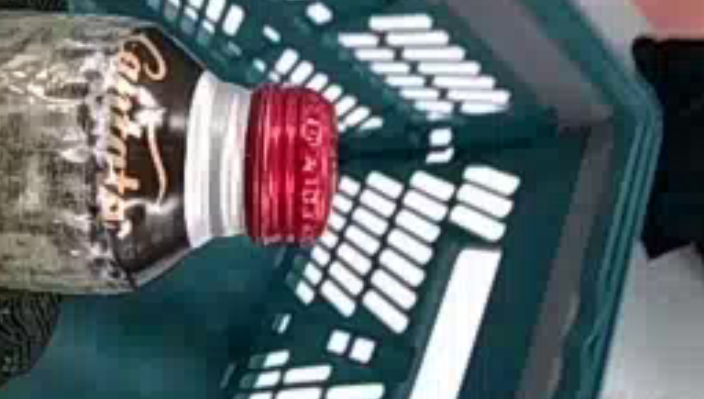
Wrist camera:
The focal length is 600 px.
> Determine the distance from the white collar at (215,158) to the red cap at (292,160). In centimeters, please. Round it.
2
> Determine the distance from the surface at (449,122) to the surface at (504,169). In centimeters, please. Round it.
4
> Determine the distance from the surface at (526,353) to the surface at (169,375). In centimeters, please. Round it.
24
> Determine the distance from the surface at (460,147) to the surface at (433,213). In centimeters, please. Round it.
5
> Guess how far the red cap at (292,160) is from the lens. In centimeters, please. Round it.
15
